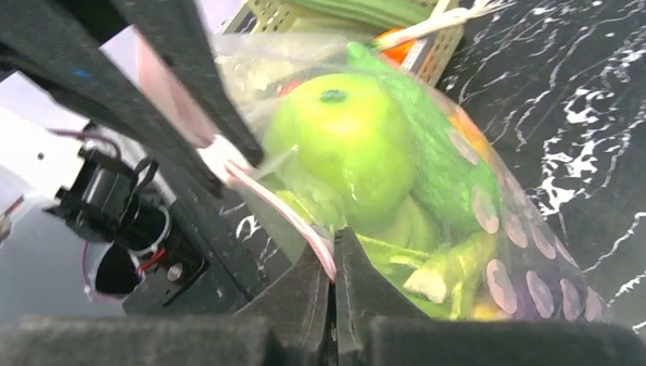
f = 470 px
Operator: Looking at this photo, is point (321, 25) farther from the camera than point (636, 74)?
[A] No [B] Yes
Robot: B
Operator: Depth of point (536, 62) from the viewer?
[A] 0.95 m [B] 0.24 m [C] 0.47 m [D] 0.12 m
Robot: C
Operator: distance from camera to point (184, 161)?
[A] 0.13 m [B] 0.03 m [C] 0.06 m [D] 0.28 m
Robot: A
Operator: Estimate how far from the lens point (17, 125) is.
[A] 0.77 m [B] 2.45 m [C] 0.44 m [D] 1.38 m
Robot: C
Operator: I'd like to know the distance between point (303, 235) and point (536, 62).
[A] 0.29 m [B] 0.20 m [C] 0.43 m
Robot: C
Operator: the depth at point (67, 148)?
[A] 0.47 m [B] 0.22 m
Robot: A
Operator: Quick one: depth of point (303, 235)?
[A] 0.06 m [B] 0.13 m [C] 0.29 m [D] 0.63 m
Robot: B
